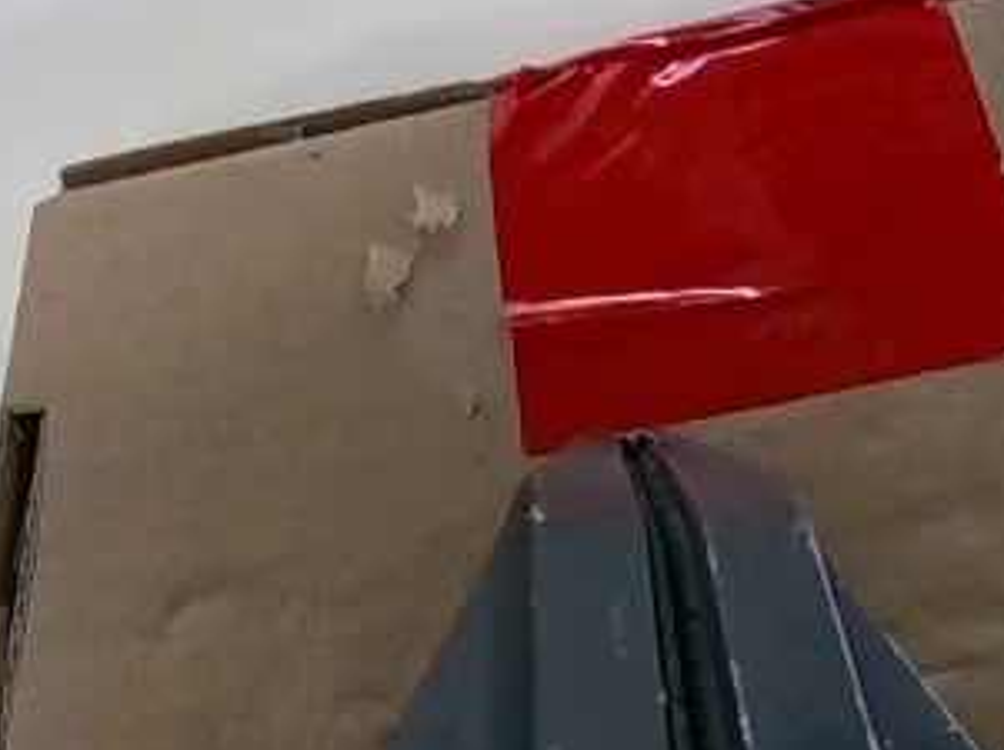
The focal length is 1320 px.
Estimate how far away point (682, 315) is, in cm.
11.4
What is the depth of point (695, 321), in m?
0.113
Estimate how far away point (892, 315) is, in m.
0.108
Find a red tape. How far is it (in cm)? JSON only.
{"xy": [758, 208], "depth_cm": 11.9}
